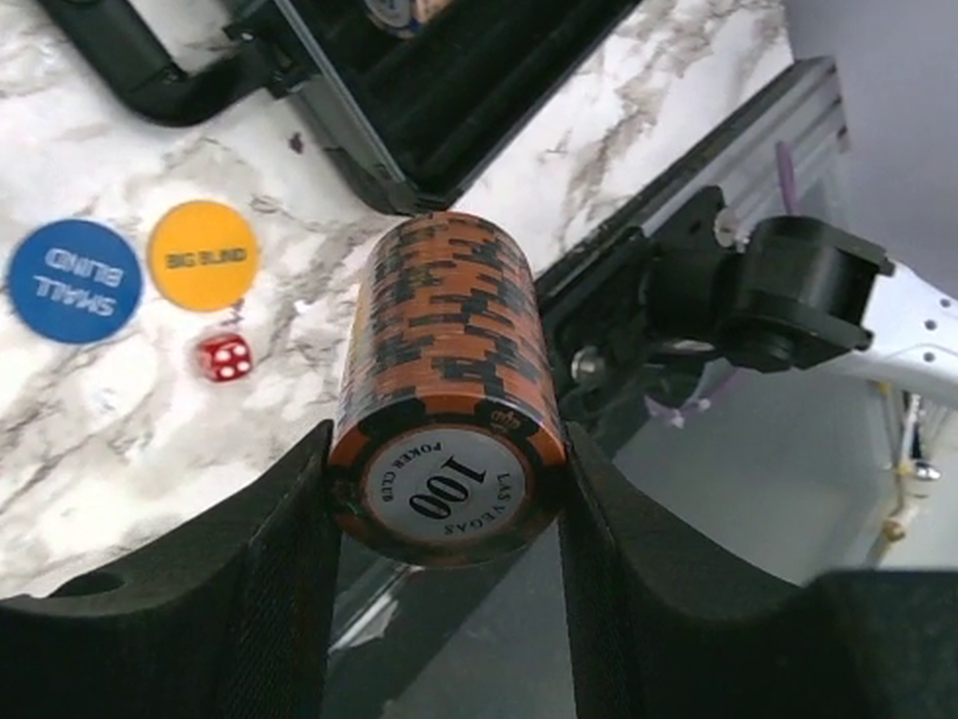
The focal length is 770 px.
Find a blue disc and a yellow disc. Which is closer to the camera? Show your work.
Blue disc: at (73, 283), depth ~ 29.8 cm
Yellow disc: at (202, 247), depth ~ 33.0 cm
Comparison: 29.8 < 33.0
Closer: blue disc
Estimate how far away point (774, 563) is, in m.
0.73
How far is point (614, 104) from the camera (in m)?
0.50
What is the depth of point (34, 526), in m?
0.30
